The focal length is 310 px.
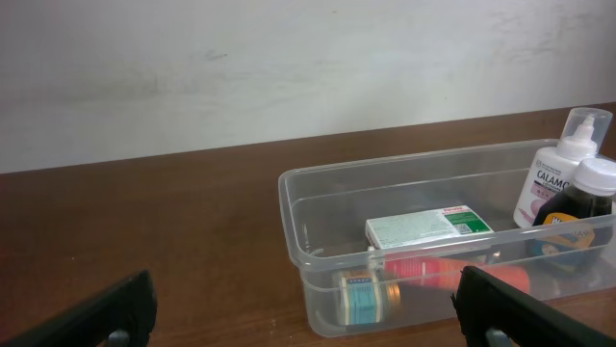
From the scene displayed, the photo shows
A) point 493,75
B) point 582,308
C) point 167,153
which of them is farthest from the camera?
point 493,75

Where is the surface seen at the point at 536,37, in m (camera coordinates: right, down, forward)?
(0.458, -0.274, 0.619)

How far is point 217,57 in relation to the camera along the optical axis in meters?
0.54

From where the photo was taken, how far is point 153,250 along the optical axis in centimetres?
36.9

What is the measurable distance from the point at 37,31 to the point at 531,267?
704mm

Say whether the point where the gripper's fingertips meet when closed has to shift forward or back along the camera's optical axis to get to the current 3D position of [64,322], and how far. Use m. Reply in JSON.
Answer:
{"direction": "back", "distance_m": 0.032}

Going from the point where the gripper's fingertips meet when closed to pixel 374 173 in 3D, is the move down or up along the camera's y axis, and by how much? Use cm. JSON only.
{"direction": "up", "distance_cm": 3.4}

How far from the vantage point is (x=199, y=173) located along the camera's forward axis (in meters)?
0.52

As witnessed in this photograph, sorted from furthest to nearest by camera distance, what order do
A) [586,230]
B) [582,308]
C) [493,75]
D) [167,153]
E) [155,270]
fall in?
[493,75], [167,153], [155,270], [582,308], [586,230]

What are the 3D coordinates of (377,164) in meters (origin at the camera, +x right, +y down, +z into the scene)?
(0.072, -0.010, 0.326)

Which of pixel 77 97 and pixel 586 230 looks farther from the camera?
pixel 77 97

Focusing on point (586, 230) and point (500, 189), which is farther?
point (500, 189)

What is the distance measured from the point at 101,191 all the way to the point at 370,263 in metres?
0.46

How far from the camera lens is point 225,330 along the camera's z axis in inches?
10.79

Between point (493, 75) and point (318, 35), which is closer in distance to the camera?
point (318, 35)

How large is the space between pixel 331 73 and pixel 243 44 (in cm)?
16.5

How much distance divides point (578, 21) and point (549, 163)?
0.51m

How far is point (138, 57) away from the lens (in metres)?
0.51

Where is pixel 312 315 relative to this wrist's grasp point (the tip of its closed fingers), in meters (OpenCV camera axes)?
(0.004, 0.080, 0.155)

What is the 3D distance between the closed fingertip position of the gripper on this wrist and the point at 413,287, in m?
0.18

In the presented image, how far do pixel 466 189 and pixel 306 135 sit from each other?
1.129 ft

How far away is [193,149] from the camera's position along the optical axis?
1.985 feet

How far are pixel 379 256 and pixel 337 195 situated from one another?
0.13 m

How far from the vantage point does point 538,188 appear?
33.2 centimetres

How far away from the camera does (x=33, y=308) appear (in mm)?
303

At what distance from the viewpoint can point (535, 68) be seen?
650 millimetres

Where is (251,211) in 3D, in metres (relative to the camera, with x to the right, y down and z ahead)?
(-0.077, 0.051, 0.426)
